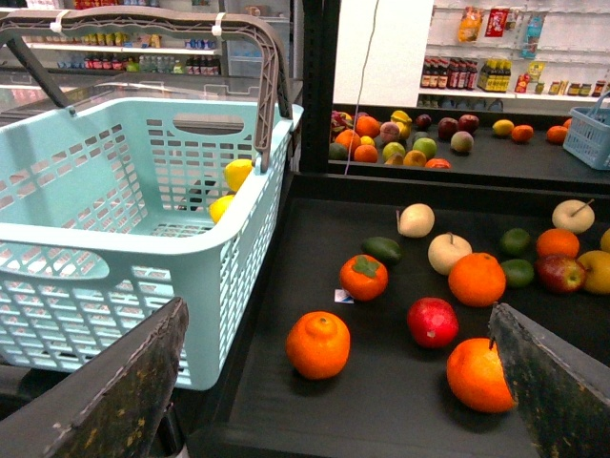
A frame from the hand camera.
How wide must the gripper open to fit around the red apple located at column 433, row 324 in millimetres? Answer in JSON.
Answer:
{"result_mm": 75}
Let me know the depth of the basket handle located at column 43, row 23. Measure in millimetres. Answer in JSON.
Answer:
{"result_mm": 291}
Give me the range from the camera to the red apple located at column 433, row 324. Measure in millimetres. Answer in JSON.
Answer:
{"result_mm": 554}
